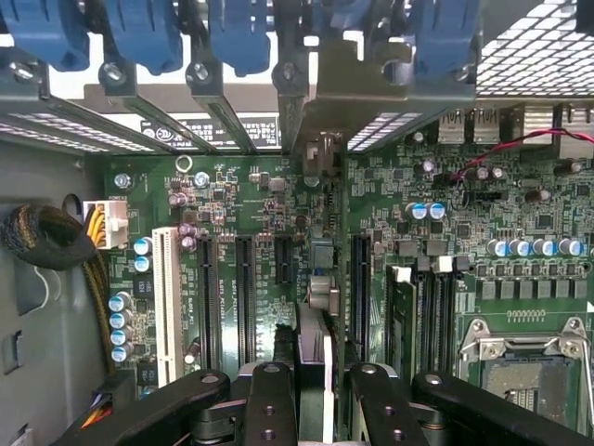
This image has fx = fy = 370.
**Question:** How far off is the gpu at (316, 338) from whoever took this picture?
**Answer:** 13.1 cm

**Question:** Depth estimate for pixel (565, 356), please.
**Answer:** 20.5 cm

**Question:** The motherboard at (241, 203) — depth?
**Answer:** 19.6 cm

